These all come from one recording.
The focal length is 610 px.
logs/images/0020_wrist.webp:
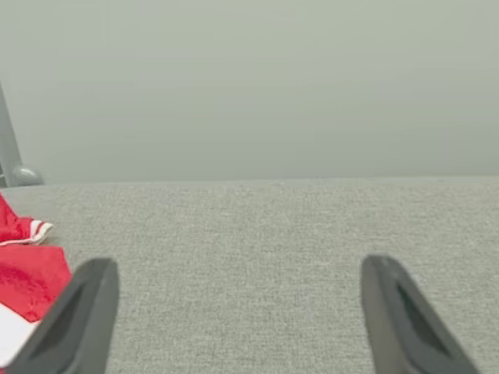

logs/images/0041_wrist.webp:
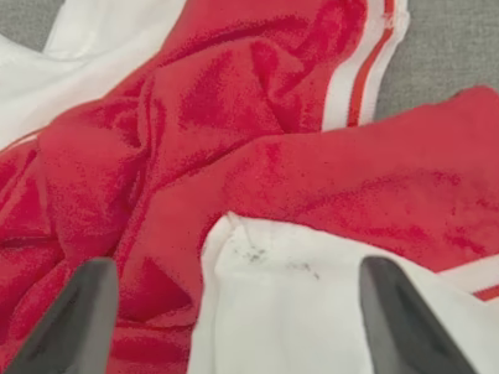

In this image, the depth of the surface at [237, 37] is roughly 192 millimeters.
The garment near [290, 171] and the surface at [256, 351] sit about 51 millimeters from each other.
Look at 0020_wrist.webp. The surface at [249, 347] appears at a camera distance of 303 millimeters.
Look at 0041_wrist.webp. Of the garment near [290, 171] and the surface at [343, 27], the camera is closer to the garment near [290, 171].
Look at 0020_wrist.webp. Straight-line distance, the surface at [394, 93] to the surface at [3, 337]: 506 millimeters.
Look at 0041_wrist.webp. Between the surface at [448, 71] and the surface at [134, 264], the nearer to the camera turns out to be the surface at [134, 264].
